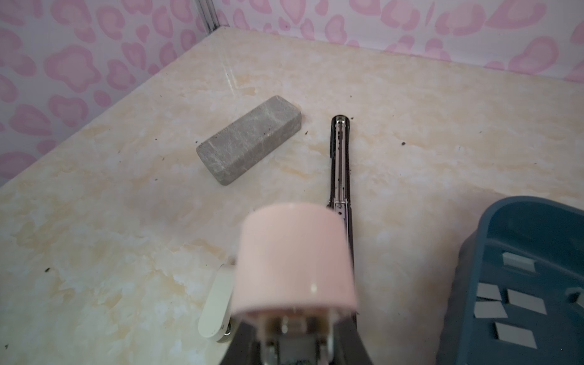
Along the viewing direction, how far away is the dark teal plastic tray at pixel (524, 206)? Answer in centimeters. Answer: The dark teal plastic tray at pixel (524, 206) sits about 18.5 cm away.
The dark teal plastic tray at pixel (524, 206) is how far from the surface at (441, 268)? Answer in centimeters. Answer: Roughly 9.0 cm in a straight line.
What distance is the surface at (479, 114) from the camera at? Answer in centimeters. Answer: About 33.1 cm from the camera.
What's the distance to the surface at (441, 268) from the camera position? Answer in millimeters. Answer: The camera is 223 mm from the surface at (441, 268).
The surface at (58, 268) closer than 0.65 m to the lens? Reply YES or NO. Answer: YES
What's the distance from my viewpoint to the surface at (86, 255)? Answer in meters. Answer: Close to 0.278 m.
